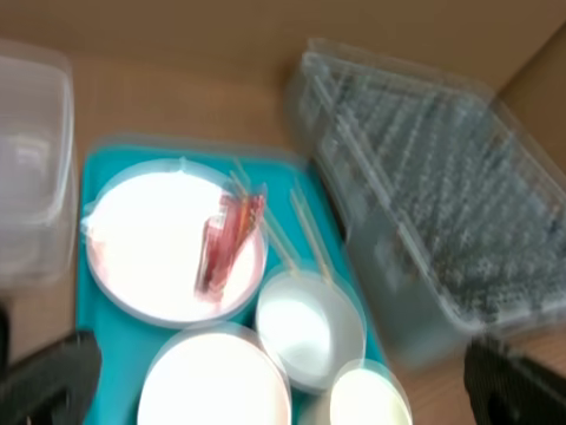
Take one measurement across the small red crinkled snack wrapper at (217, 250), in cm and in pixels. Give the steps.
Real size ≈ 12.8 cm
Endpoints: (197, 291), (247, 195)
Size in the image = √((247 − 197)² + (291 − 195)²) = 108 px
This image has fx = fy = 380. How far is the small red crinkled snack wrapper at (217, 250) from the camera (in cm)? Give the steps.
Depth = focal length × real size / size in the image = 380 × 12.8 / 108 = 45.0 cm
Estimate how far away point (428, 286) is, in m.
0.410
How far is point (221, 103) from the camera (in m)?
0.623
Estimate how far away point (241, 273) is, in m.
0.426
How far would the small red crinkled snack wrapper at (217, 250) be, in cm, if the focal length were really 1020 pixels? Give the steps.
Depth = focal length × real size / size in the image = 1020 × 12.8 / 108 = 120.9 cm
